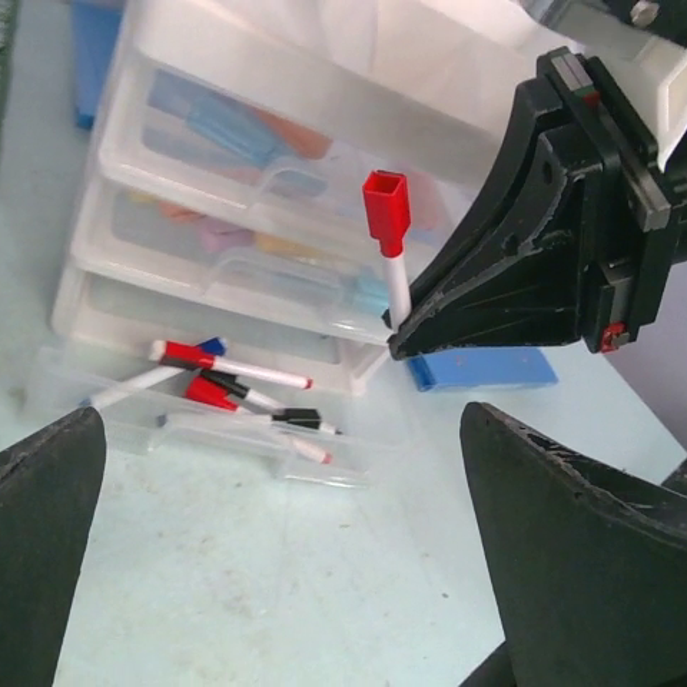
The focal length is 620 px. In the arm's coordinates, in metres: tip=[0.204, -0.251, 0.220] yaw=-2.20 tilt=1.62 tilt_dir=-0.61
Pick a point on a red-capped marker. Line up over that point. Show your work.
Red-capped marker: pixel (388, 206)
Spot straight below the gripper: (86, 655)
Error right in the image: about 0.037 m
Error up in the image: about 0.096 m
Image right, in the arm's axes = (cos(yaw), sin(yaw)) = (cos(-2.20), sin(-2.20)) = (-0.589, -0.808)
Image up, in the arm's axes = (-sin(yaw), cos(yaw)) = (0.808, -0.589)
Move = error right * image right + error up * image up = 0.037 * (-0.589, -0.808) + 0.096 * (0.808, -0.589) = (0.056, -0.086) m
New position = tip + move = (0.204, -0.251) + (0.056, -0.086) = (0.260, -0.337) m
Distance to move = sqrt(0.056^2 + (-0.086)^2) = 0.103 m
Lined up already (within 0.02 m)? 0.103 >= 0.02, so no
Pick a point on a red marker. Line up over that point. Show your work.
Red marker: pixel (172, 354)
Spot straight below the gripper: (86, 655)
Error right in the image: about 0.010 m
Error up in the image: about 0.167 m
Image right, in the arm's axes = (cos(yaw), sin(yaw)) = (cos(-2.20), sin(-2.20)) = (-0.589, -0.808)
Image up, in the arm's axes = (-sin(yaw), cos(yaw)) = (0.808, -0.589)
Move = error right * image right + error up * image up = 0.010 * (-0.589, -0.808) + 0.167 * (0.808, -0.589) = (0.129, -0.106) m
New position = tip + move = (0.204, -0.251) + (0.129, -0.106) = (0.333, -0.357) m
Distance to move = sqrt(0.129^2 + (-0.106)^2) = 0.167 m
Lined up already (within 0.02 m)? 0.167 >= 0.02, so no
